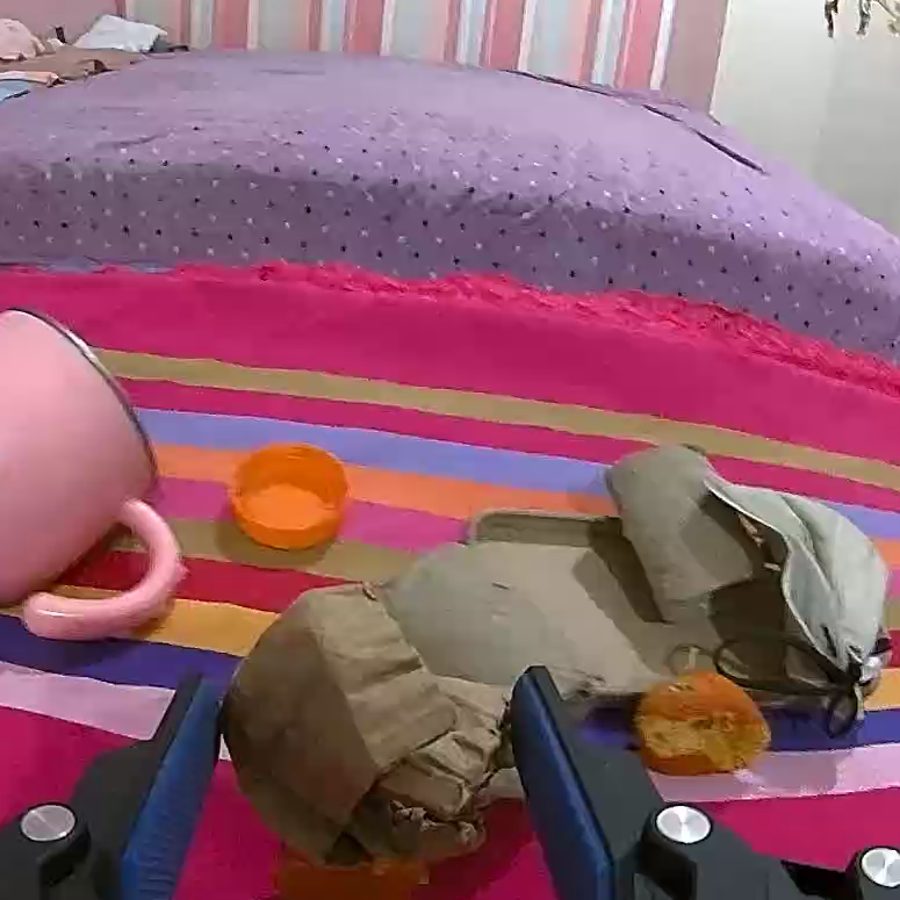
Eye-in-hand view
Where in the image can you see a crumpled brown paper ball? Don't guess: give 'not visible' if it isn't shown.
(364, 732)
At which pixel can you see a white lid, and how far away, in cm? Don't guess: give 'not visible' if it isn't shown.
not visible
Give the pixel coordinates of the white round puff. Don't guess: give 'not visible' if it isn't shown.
not visible
